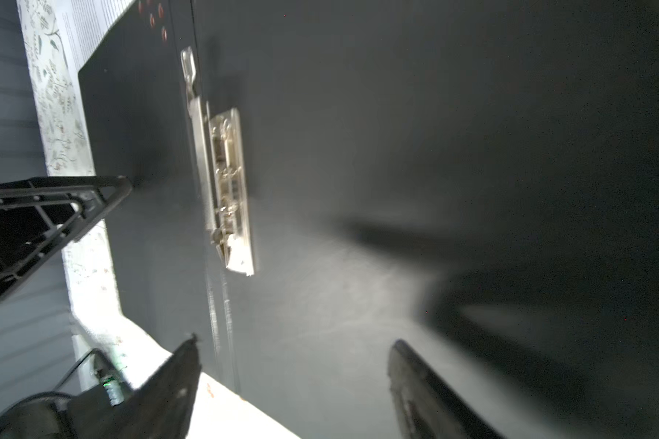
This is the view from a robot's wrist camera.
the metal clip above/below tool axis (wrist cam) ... 1.2 cm up
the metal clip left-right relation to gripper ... Left
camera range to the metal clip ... 17.0 cm
